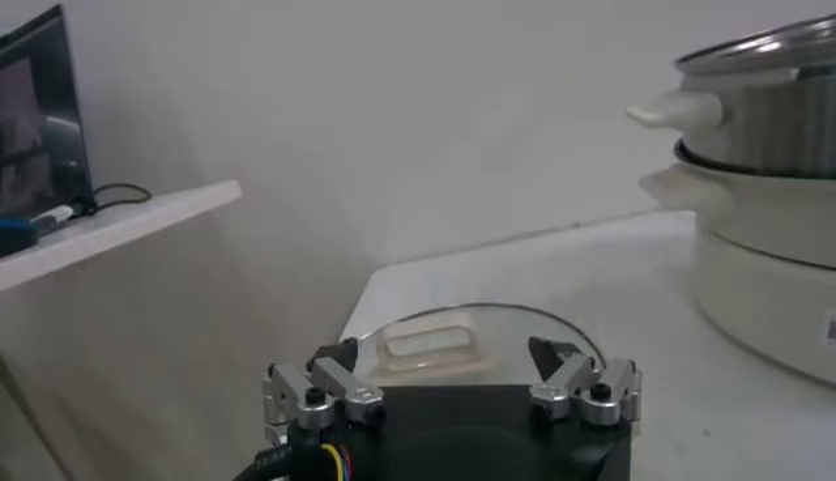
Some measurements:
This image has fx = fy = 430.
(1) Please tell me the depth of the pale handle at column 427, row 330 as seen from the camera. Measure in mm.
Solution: 358 millimeters
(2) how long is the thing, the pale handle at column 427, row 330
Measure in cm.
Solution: 8.6 centimeters
